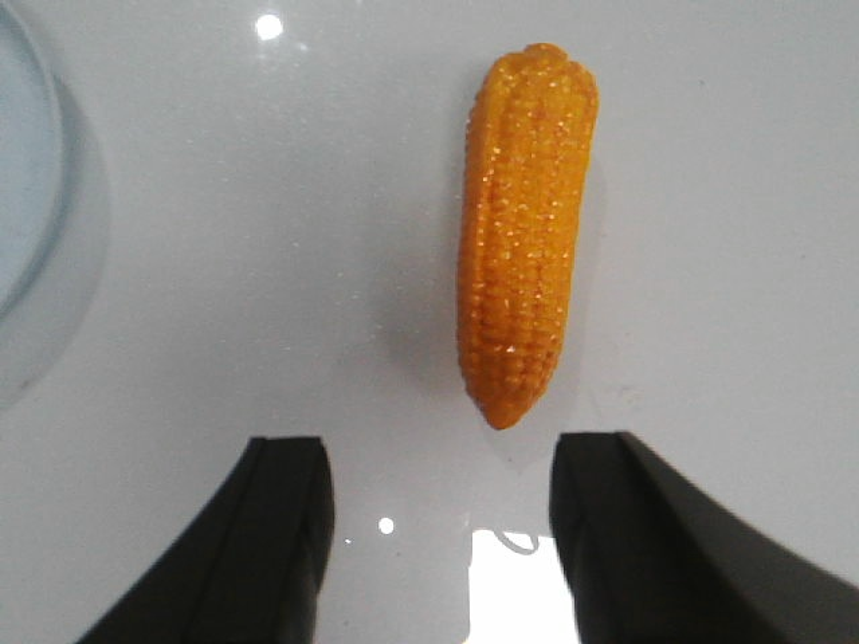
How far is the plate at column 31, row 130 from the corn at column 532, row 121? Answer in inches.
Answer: Around 7.8 inches, point to point.
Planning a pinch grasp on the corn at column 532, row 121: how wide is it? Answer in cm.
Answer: My estimate is 3.9 centimeters.
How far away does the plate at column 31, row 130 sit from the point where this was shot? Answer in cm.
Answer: 26.8 centimeters, roughly.
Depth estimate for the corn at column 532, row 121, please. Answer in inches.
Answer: It's roughly 8.9 inches from the lens.
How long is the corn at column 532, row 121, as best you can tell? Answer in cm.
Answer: Looks like 13.5 centimeters.
